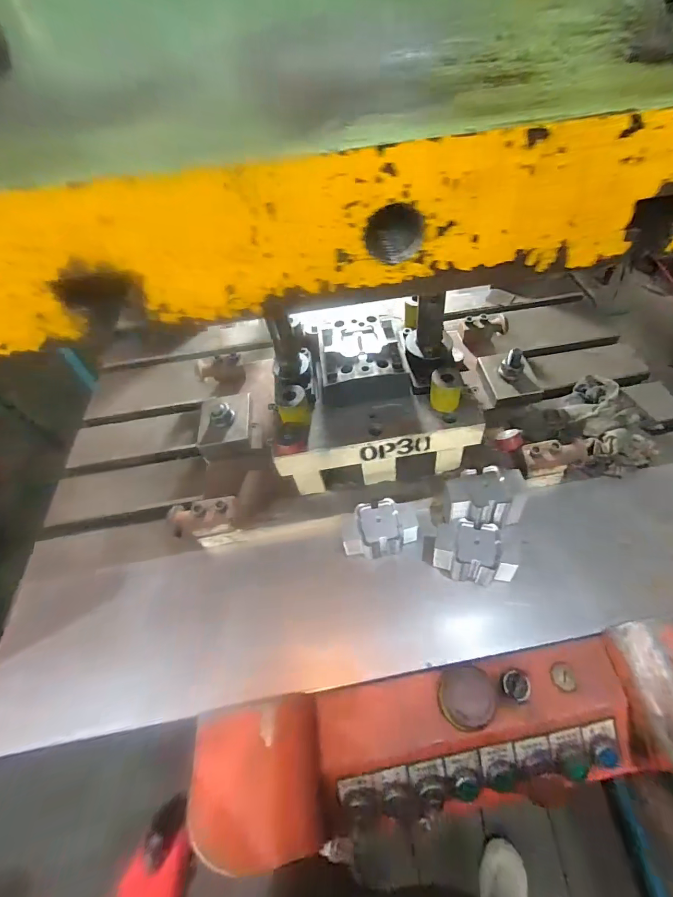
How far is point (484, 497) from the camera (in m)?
0.54
